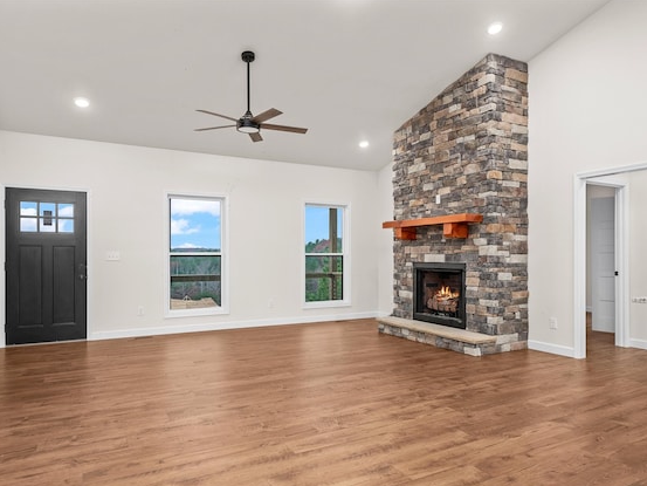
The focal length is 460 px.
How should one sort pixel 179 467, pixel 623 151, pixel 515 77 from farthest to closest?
pixel 515 77 → pixel 623 151 → pixel 179 467

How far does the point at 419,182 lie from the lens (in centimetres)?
641

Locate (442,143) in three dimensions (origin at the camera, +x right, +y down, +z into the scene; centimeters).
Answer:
(157, -130, 597)

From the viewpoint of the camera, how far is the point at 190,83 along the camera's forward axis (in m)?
5.19

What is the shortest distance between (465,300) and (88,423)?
4.21 metres

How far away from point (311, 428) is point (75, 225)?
4.91m

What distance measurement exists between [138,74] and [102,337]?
360 cm

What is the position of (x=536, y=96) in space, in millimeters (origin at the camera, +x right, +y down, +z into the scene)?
(2582, -1772, 5497)

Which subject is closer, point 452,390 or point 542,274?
point 452,390

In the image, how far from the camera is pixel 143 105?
5.59m

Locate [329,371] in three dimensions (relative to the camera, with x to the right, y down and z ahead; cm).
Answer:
(6, 127, 450)

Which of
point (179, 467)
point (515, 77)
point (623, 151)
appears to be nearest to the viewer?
point (179, 467)

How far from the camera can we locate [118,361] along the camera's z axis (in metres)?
5.08

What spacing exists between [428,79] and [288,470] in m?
4.82

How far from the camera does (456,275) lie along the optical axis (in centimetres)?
586

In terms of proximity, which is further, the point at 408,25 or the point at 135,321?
the point at 135,321

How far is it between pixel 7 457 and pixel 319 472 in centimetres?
183

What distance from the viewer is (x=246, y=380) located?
13.9 feet

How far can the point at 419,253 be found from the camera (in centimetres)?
643

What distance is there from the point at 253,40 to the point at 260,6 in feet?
1.56

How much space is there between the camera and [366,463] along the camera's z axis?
2.51m

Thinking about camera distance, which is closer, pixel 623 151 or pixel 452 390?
pixel 452 390

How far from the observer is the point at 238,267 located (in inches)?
287
